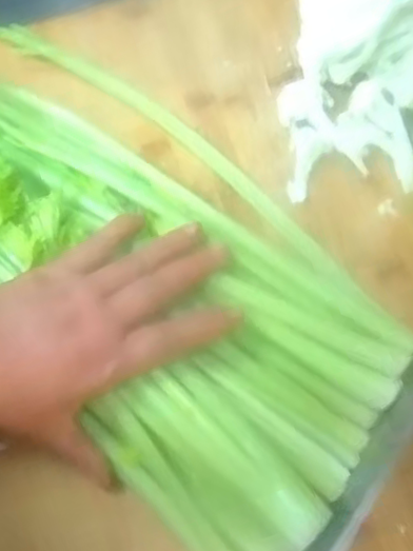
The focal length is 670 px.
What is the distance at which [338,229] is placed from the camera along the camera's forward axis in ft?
1.523

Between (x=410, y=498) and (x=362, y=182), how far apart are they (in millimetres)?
205

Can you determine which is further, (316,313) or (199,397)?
(316,313)

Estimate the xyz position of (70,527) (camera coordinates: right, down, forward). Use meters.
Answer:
(-0.084, 0.155, 0.398)

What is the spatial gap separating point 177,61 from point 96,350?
230 millimetres

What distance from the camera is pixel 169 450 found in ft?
1.256

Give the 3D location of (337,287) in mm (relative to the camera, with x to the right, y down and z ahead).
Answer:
(81, 8, 433)

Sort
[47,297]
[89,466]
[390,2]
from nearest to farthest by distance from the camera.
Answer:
[47,297] < [89,466] < [390,2]

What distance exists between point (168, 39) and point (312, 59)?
10.1 centimetres

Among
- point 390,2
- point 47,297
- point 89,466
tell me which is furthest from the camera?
point 390,2

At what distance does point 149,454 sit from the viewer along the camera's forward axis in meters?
0.385

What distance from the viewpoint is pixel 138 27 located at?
48.3 cm

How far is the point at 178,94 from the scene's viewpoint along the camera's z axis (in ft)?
1.564

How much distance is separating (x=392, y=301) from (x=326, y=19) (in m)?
0.187

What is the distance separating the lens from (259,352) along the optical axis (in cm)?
40.7

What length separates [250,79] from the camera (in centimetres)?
48.5

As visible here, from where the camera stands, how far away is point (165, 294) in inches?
15.52

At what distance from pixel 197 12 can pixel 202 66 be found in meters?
0.041

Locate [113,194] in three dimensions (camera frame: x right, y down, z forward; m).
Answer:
(-0.062, -0.053, 0.439)

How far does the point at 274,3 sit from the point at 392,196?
16.1 centimetres

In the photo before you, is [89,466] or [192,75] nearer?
[89,466]

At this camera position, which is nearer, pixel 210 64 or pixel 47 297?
pixel 47 297

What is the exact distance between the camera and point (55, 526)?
397 millimetres
